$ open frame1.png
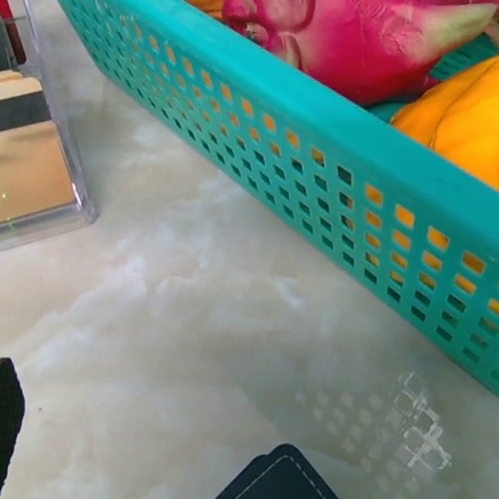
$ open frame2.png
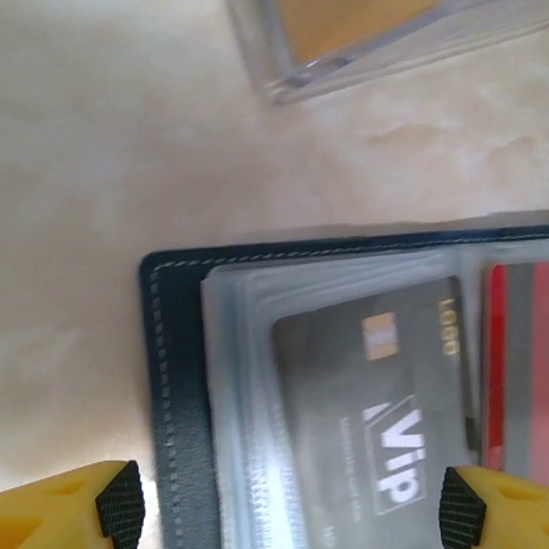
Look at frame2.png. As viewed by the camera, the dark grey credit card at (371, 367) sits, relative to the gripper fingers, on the right.
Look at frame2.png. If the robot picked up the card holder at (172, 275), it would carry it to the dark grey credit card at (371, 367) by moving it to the right in the frame.
